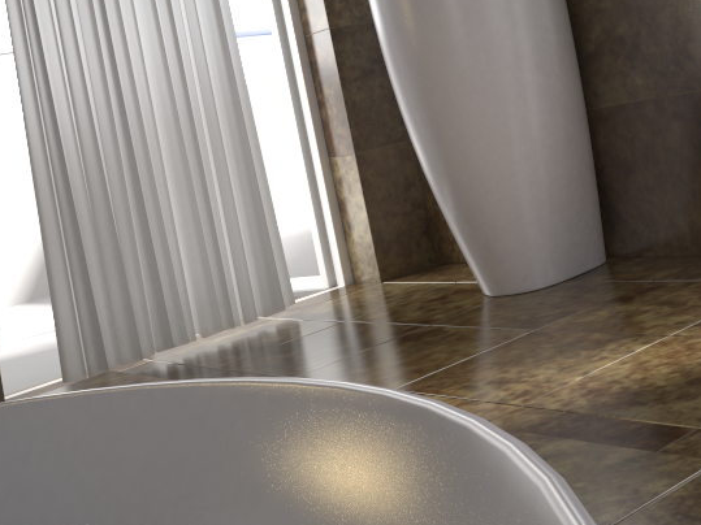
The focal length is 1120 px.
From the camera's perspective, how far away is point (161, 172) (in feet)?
9.21

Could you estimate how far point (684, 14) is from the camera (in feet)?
7.61

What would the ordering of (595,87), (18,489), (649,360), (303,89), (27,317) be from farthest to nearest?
1. (27,317)
2. (303,89)
3. (595,87)
4. (649,360)
5. (18,489)

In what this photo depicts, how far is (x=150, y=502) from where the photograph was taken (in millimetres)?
1328

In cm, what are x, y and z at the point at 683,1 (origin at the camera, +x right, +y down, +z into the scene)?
(71, -54, 231)

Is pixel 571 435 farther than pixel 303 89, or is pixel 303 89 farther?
pixel 303 89

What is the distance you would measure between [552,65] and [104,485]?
142 centimetres

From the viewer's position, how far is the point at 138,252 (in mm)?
2804

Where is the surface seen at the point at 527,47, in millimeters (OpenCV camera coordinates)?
(378, -453, 2387)

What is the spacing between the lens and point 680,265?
2.42m

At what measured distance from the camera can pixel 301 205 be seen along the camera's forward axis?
3374 mm

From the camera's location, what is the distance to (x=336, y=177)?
10.7ft

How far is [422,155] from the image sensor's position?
255 centimetres

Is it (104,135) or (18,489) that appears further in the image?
(104,135)

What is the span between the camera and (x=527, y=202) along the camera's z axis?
247 centimetres

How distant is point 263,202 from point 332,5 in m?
0.59

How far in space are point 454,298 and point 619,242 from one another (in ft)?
1.34

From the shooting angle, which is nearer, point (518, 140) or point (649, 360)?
point (649, 360)

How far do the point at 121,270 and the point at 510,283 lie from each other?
0.89 metres

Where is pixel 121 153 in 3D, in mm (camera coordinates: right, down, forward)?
(-545, -261, 2773)

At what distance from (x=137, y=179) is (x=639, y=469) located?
1949 mm

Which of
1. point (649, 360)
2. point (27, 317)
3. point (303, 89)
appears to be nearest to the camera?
point (649, 360)

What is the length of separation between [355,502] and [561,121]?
1.55 meters
